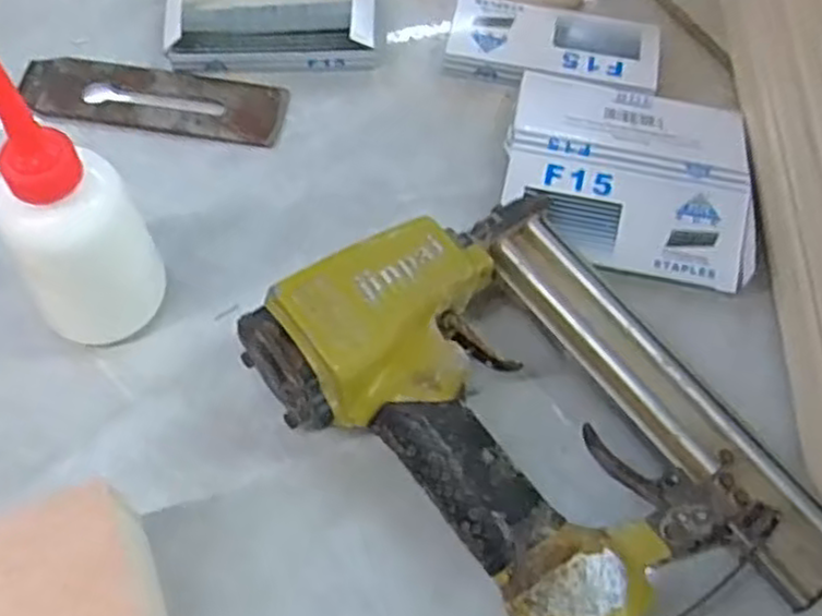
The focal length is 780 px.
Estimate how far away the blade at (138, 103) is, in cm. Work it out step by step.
Opposite edges: (19, 81), (284, 119)
Physical size ≈ 15.9 cm
Size in the image = √((284 - 19)² + (119 - 81)²) = 268 px
Depth = focal length · physical size / size in the image = 780 · 15.9 / 268 = 46.3 cm
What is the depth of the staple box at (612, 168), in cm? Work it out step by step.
Opposite edges: (506, 157), (753, 206)
Physical size ≈ 13.6 cm
Size in the image = √((753 - 506)² + (206 - 157)²) = 252 px
Depth = focal length · physical size / size in the image = 780 · 13.6 / 252 = 42.1 cm
